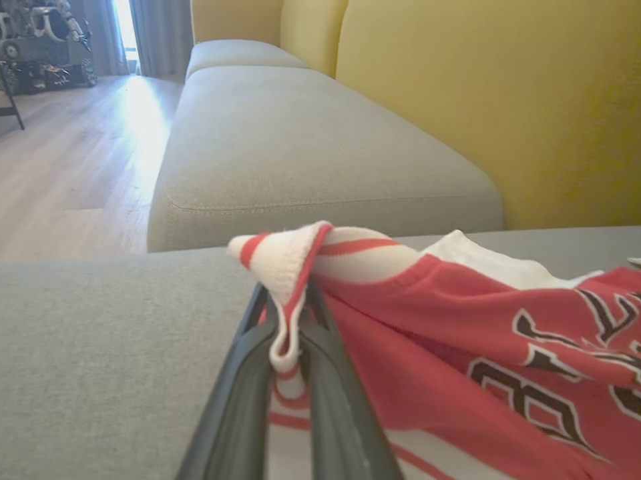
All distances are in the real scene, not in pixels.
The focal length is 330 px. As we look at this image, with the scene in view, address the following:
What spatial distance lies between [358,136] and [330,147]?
3.44 inches

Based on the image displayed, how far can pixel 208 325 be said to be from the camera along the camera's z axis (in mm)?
202

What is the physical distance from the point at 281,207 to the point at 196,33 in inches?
98.00

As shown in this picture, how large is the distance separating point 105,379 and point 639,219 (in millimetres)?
766

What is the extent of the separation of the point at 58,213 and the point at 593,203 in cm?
130.3

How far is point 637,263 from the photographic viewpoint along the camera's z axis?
31.2cm

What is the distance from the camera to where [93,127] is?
1.615 meters

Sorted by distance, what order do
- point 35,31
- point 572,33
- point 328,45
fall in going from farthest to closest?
1. point 35,31
2. point 328,45
3. point 572,33

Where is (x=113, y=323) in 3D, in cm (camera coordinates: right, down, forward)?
(-13.5, 5.5, 19.7)

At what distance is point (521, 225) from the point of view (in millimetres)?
583

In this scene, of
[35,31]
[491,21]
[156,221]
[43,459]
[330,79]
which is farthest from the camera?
[35,31]

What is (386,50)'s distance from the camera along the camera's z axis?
963mm

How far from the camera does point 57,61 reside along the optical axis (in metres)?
2.263

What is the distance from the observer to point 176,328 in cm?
19.8

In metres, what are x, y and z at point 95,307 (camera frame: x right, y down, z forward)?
(-0.157, 0.047, 0.208)

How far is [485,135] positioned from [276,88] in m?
0.552

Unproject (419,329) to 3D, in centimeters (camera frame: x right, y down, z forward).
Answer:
(3.3, 3.0, 11.3)

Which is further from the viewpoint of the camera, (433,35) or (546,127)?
(433,35)

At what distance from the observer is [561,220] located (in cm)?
54.4

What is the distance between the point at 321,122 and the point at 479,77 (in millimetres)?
300

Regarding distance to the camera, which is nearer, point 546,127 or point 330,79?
point 546,127

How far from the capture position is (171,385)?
16.4cm

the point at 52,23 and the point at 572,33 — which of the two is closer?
the point at 572,33
